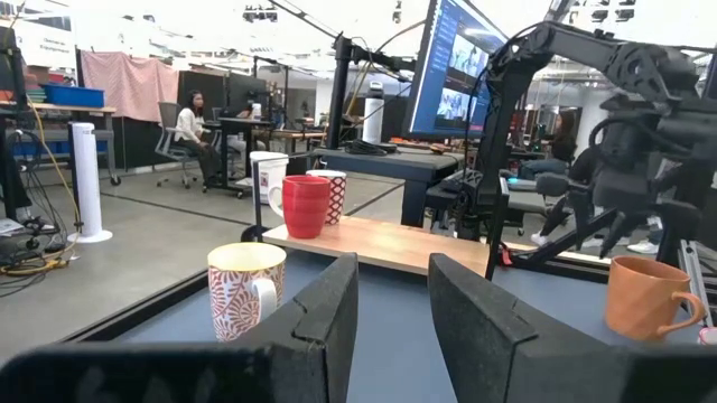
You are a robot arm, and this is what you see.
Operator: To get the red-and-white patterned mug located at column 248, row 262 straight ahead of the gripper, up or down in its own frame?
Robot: Down
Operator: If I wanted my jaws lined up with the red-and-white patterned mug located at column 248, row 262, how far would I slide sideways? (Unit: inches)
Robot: Left by 5.2 in
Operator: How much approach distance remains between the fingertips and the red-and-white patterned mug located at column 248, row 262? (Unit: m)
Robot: 0.244 m
